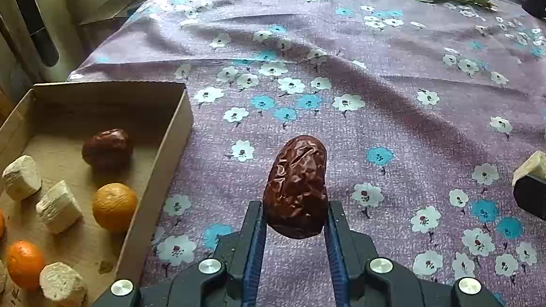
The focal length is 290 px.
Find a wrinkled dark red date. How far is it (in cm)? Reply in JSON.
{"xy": [296, 186], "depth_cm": 10.9}
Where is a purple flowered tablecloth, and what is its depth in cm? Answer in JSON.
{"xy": [391, 97], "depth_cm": 25.0}
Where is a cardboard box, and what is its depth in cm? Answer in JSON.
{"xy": [57, 107], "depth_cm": 23.5}
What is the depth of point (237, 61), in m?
0.296
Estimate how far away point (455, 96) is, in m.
0.264
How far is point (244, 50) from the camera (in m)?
0.320
